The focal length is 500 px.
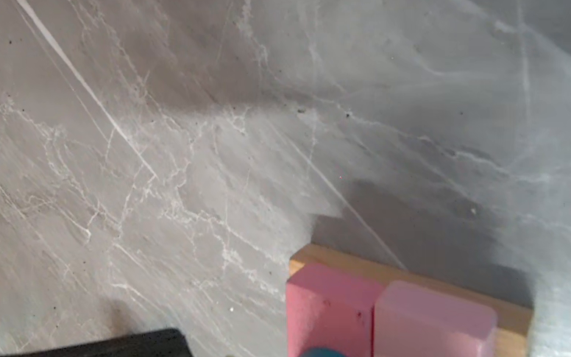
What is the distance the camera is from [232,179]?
198mm

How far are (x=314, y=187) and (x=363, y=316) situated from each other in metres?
0.049

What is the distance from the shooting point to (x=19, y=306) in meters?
0.342

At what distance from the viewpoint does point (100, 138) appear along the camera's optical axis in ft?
0.798

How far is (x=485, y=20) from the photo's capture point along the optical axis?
5.12 inches

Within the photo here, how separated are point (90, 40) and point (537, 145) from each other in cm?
19.3

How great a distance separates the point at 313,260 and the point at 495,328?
0.061 meters

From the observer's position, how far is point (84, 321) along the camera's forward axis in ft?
0.971

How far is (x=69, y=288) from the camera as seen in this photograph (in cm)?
29.8

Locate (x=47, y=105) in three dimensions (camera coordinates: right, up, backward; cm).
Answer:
(-12.7, 3.7, -26.3)

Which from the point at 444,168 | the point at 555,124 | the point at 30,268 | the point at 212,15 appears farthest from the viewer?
the point at 30,268

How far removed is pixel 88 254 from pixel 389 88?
7.80 inches

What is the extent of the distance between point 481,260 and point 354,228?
0.138 feet

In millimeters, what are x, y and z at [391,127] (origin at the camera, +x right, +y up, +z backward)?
(33, 15, -154)

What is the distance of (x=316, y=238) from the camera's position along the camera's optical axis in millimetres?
183

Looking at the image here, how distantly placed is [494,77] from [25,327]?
1.107 ft

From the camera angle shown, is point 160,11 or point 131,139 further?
point 131,139

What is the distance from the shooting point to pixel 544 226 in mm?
136

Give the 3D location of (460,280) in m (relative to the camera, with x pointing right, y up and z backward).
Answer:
(0.054, -0.029, -0.155)

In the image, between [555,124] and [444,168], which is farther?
[444,168]

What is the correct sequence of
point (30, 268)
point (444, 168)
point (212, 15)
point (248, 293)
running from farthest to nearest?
1. point (30, 268)
2. point (248, 293)
3. point (212, 15)
4. point (444, 168)

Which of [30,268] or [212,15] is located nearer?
[212,15]

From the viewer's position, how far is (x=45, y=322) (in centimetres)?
32.6
